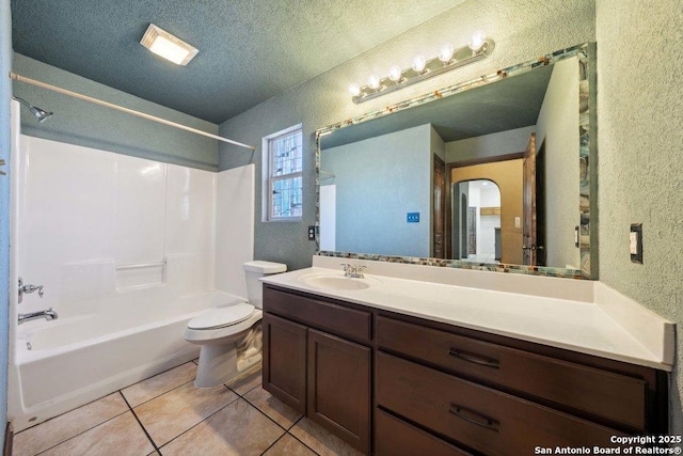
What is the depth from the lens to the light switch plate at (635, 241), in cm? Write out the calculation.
Edges: (636, 223), (636, 263)
Actual size parallel to the image plane ≈ 11.7 cm
Apparent size = 263 - 223 = 40 px
Focal length ≈ 240 px
Depth = focal length * actual size / apparent size = 240 * 11.7 / 40 = 70.2 cm
